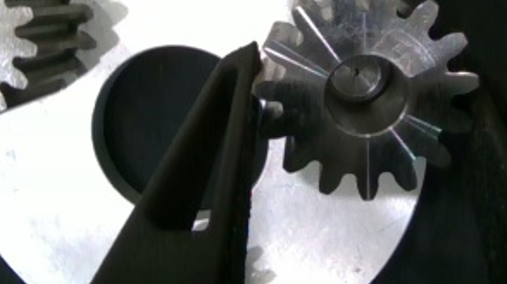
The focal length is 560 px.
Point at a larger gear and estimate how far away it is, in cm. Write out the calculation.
Location: (375, 126)
Edge pixels: (272, 117), (447, 65)
Size in pixels = sqrt((447 - 272)^2 + (117 - 65)^2) = 183 px
Actual size: about 3.5 cm
Distance = focal length * actual size / size in pixels = 560 * 3.5 / 183 = 10.7 cm
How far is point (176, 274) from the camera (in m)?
0.070
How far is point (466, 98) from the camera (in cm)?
10.9
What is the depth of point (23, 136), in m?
0.158
